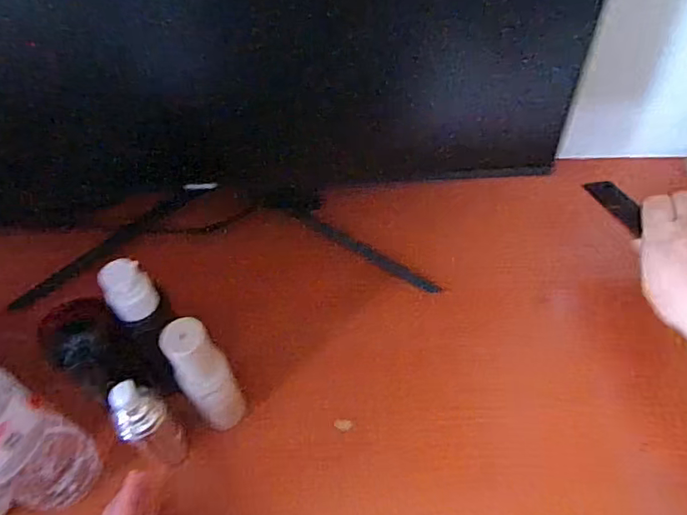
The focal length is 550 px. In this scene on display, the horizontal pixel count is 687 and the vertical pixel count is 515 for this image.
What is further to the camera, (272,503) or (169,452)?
(272,503)

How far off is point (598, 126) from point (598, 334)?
23.4 centimetres

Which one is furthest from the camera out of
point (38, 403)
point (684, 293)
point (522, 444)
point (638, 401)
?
point (522, 444)

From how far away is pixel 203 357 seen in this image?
0.376 m

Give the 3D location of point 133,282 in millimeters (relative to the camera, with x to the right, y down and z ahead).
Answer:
(-146, 18, 377)

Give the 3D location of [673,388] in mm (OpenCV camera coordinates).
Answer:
(298, 119, 501)

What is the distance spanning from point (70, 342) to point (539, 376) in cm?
44.6

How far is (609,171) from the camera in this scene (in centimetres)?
59.2

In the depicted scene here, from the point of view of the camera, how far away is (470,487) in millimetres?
588

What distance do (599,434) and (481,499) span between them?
0.140 metres

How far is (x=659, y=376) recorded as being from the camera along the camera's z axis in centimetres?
50.9

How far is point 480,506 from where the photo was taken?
58.2 centimetres

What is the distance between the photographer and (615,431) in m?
0.534

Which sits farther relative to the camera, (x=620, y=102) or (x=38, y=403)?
(x=620, y=102)

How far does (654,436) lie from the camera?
0.510 metres

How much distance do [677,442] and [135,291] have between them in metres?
0.483

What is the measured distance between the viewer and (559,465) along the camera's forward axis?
0.559 meters

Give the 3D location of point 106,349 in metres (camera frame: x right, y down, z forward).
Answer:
(-0.179, 0.069, 0.408)

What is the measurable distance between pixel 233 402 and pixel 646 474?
0.387 m

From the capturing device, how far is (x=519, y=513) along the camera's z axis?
57.0 centimetres

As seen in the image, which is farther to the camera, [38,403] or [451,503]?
[451,503]

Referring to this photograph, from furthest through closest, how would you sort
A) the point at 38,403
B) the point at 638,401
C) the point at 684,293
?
the point at 638,401 → the point at 684,293 → the point at 38,403

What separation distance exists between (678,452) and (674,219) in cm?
21.1
